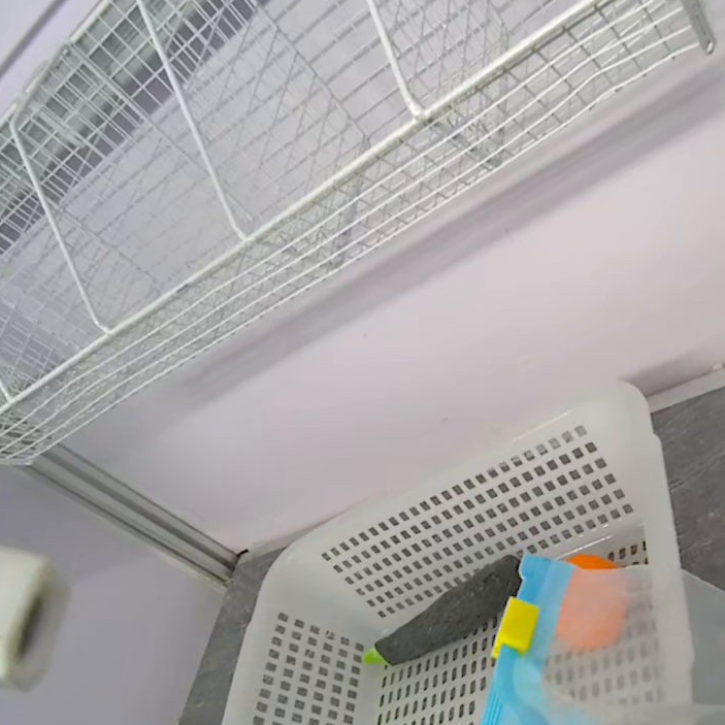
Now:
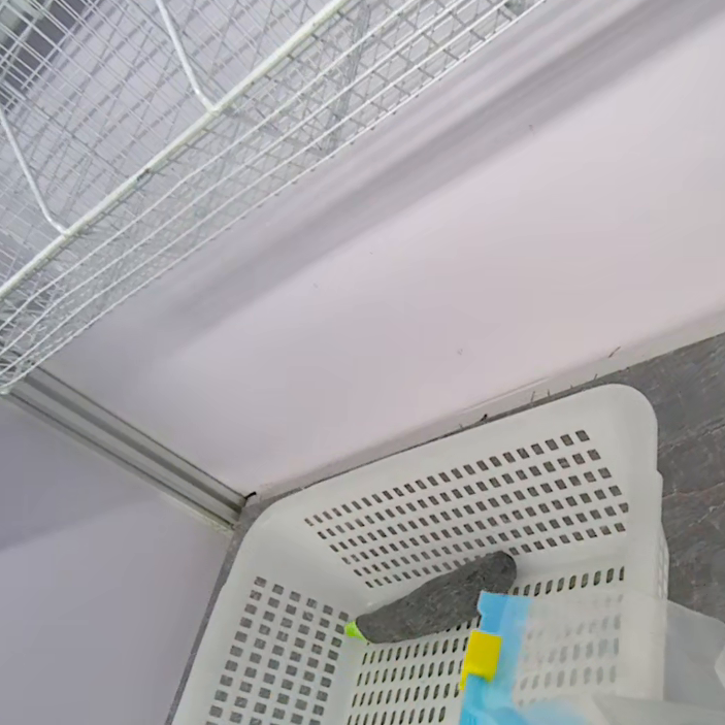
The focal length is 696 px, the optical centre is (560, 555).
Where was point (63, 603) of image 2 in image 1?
[64, 659]
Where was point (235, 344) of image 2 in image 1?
[236, 415]
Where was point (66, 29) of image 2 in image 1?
[103, 155]
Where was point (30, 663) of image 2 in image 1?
[32, 717]
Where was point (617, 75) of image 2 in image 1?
[579, 191]
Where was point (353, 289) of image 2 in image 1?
[347, 366]
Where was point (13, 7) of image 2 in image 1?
[59, 139]
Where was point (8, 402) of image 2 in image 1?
[22, 471]
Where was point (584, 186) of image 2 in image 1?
[553, 279]
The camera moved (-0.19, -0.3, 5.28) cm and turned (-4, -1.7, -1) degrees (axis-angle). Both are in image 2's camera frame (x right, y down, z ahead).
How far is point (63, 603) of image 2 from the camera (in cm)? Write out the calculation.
Same point in image 1: (64, 659)
Lens distortion: small
With the camera's turn undone = (64, 659) rotated by (4, 1.7, 1) degrees = (97, 600)
Disparity in x = 97 - 63 = 34 px
Pixels from centre = 97 - 560 = -463 px
Depth = (focal length * move right - pixels from centre * move ahead) / disparity = (696 * (-0.19) - (-463) * 5.28) / 34 = (-132.24 - (-2444.64)) / 34 = 2312.4 / 34 = 68.0 cm
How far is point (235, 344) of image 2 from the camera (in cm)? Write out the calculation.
Same point in image 1: (236, 415)
Lens distortion: small, but non-square pixels can throw off triangulation
Estimated depth ≈ 62.7 cm
